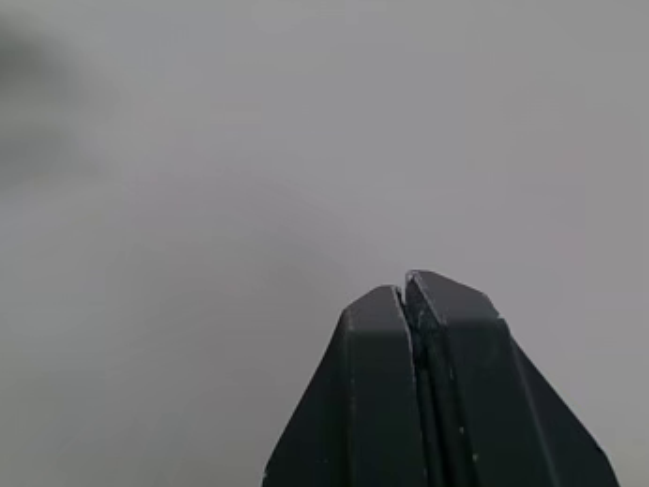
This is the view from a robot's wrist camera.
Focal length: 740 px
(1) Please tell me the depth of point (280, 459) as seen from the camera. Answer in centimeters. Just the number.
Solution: 6.6
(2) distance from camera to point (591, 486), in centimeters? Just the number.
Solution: 6.1
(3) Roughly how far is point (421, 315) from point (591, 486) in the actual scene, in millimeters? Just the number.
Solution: 26
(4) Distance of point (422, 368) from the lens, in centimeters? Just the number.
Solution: 7.4
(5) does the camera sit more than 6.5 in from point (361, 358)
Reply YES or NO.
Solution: NO
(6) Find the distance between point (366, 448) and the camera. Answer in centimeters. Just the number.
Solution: 6.3
